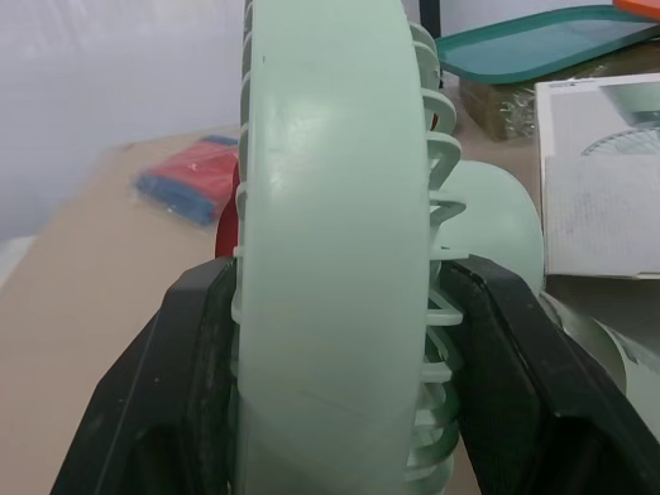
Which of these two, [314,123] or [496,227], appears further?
[496,227]

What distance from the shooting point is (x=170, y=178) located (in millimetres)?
513

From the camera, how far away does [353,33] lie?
0.248 feet

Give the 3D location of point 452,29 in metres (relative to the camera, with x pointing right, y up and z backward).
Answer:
(0.182, 0.327, -0.740)

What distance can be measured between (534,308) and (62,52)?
2.679ft

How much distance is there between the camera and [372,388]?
6.4cm

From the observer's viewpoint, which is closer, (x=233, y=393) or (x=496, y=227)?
(x=233, y=393)

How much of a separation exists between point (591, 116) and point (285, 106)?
0.342 metres

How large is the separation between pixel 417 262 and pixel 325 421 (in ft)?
0.078

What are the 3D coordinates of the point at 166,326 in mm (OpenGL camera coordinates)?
(-22, -10, -65)

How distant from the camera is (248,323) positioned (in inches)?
2.44

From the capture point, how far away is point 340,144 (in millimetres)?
68

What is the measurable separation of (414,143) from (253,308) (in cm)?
3.1

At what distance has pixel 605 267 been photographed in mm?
238

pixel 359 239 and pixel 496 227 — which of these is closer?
pixel 359 239

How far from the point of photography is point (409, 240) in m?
0.065

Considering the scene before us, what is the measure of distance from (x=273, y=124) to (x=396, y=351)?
34 mm

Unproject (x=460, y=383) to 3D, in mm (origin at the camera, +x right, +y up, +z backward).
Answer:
(21, -22, -81)

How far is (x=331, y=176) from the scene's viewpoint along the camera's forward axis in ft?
0.217

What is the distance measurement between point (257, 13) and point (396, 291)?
47 mm

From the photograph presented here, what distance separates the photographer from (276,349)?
0.062 m
